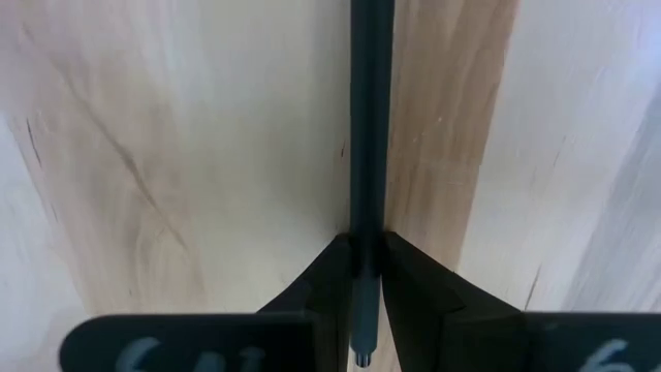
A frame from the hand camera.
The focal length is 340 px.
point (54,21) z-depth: 7.6 cm
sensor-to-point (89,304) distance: 11.1 cm
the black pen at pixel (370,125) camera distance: 8.4 cm
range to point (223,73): 8.2 cm
